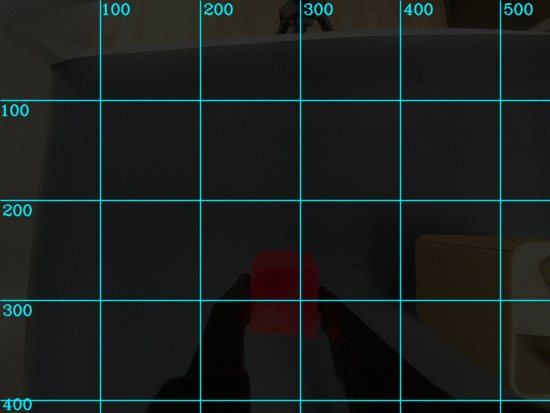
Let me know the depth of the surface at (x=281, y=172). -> about 21 centimeters
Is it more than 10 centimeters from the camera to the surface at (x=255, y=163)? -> yes
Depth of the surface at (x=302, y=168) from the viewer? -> about 21 centimeters
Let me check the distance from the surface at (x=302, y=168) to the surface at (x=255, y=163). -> about 5 centimeters
